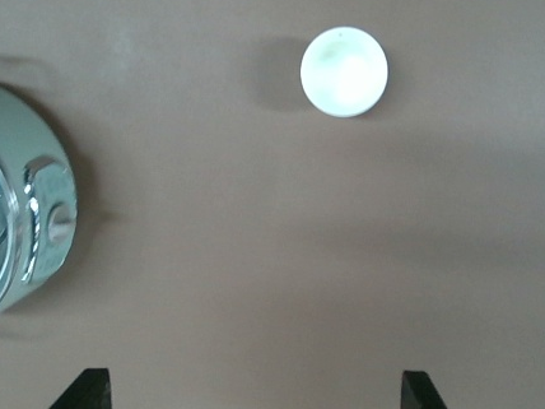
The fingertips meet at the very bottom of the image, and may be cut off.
### Compute the distance along the gripper's forward axis from the finger tips to the cup.
12.3in

### lateral offset of the cup from the gripper fingers?
2.5in right

